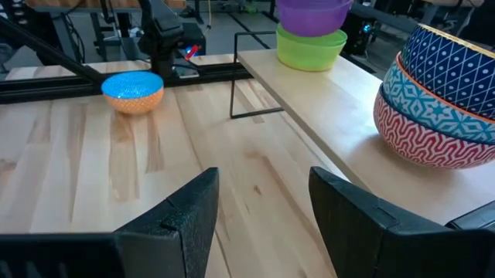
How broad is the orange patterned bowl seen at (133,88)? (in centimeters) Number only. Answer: 11.5
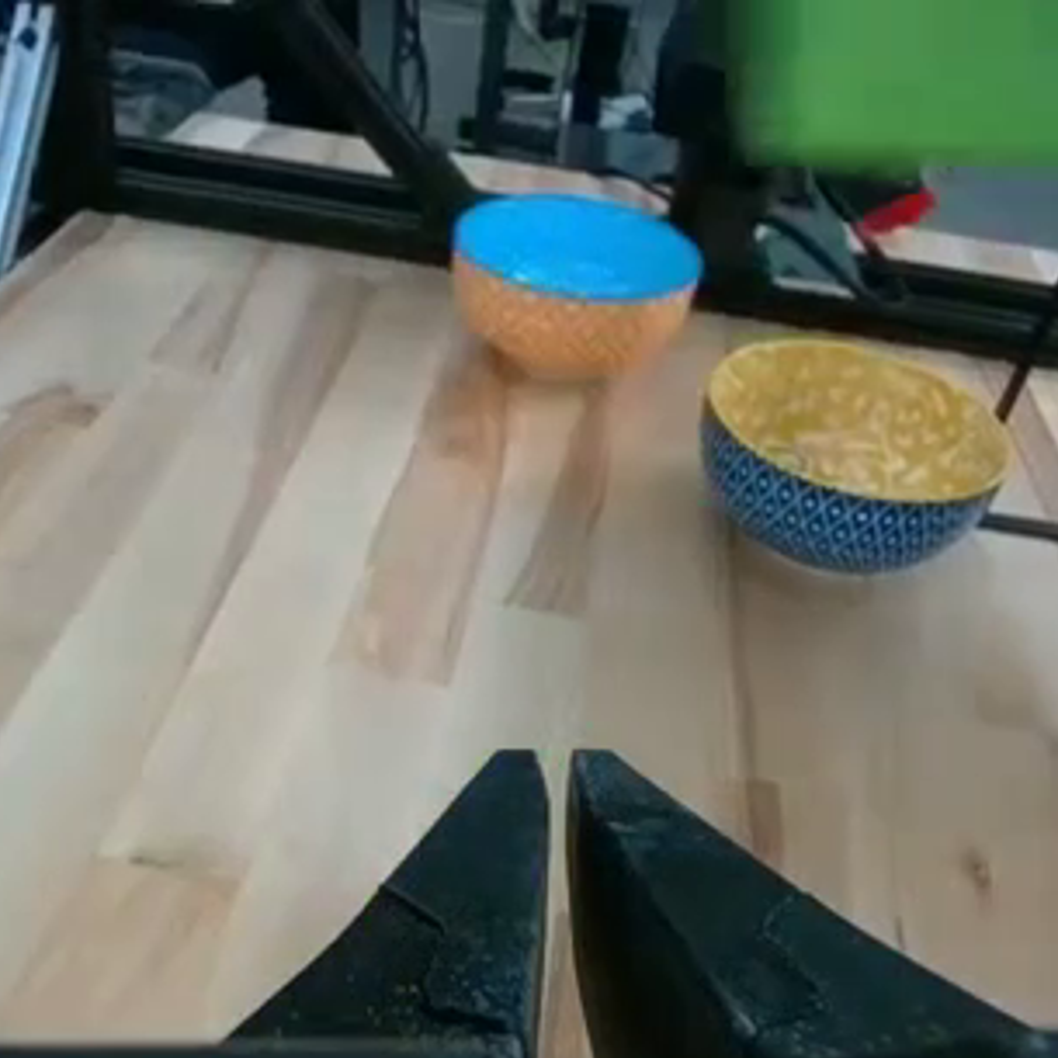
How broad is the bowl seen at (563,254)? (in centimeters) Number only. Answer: 11.6
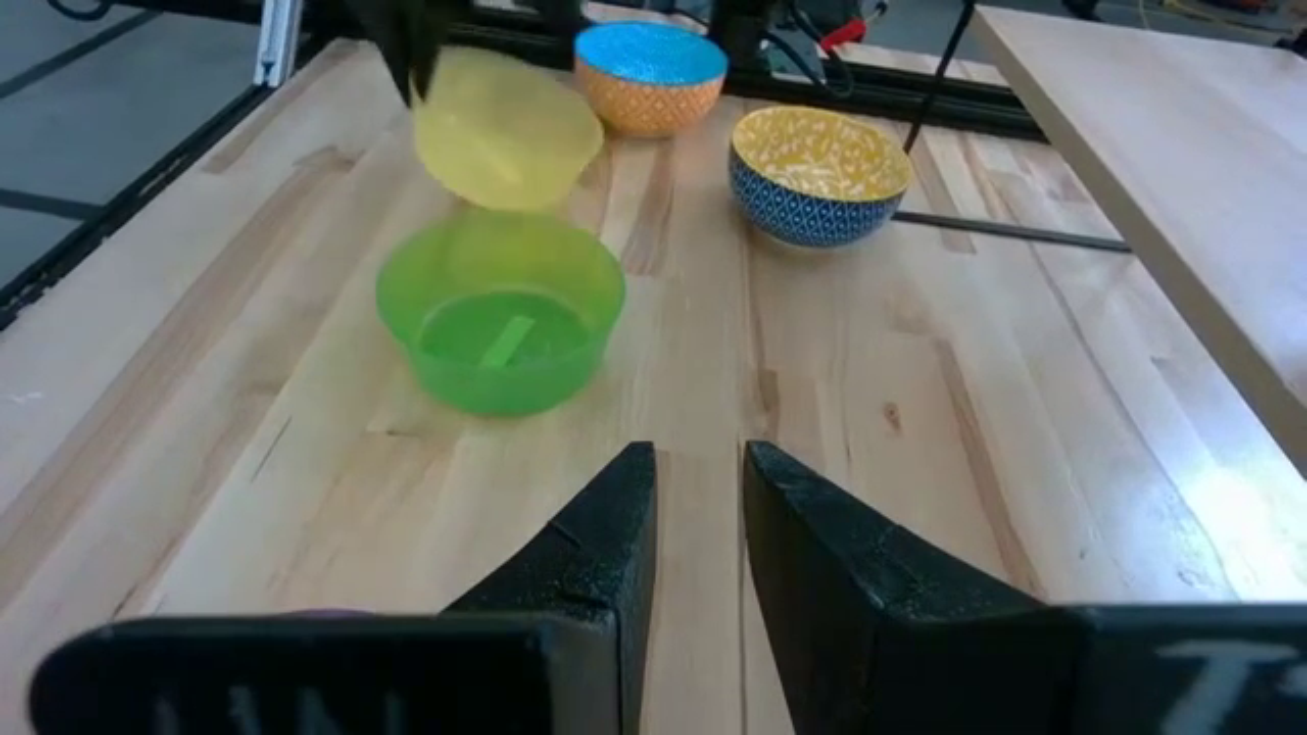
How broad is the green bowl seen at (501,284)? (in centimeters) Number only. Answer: 11.3
